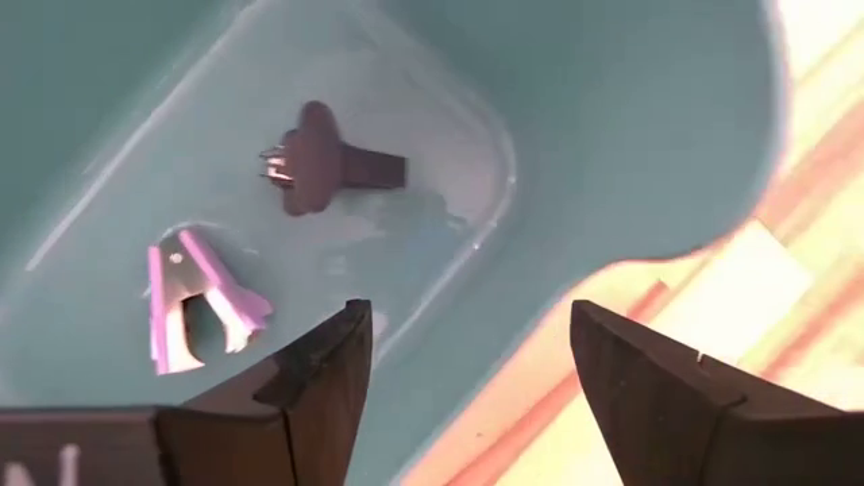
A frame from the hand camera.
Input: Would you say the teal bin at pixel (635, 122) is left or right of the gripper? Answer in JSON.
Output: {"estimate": "right"}
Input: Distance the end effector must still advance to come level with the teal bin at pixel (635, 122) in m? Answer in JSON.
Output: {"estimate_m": 0.02}
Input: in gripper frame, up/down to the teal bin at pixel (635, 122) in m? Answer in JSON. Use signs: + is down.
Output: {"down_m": -0.05}
